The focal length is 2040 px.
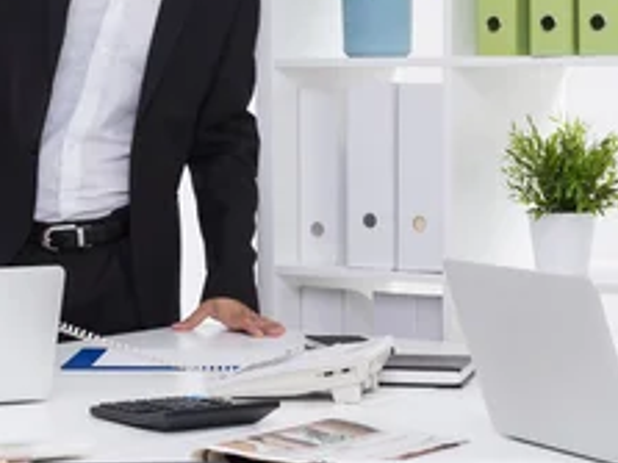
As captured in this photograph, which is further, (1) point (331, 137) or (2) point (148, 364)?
(1) point (331, 137)

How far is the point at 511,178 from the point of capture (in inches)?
146

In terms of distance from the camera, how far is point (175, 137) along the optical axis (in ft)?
11.3

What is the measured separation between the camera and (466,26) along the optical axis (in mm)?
3639

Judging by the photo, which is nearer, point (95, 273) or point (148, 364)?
point (148, 364)

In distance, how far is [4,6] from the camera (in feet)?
11.4

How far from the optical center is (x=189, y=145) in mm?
3512

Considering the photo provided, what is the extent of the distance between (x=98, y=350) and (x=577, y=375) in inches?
39.4

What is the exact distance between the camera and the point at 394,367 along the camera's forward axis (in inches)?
104

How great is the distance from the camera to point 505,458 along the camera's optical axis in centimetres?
206

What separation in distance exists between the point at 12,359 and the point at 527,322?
2.13 feet

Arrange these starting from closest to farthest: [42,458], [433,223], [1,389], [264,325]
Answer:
[42,458] < [1,389] < [264,325] < [433,223]

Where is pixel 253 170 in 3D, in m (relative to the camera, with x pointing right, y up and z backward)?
(-0.10, 0.11, -3.57)

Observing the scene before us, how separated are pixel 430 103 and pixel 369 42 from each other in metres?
0.17

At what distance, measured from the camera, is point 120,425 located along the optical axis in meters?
2.26

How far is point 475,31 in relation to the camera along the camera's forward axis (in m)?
3.65

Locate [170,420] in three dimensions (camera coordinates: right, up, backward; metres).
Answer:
(-0.15, -0.20, -2.22)

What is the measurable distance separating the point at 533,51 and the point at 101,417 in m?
1.51

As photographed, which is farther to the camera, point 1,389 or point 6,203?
point 6,203

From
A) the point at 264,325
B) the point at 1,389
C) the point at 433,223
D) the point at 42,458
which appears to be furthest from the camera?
the point at 433,223

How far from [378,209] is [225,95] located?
1.27 ft

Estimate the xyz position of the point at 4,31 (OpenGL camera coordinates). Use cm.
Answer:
(-52, 34, -347)

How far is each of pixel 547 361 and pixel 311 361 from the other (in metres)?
0.43
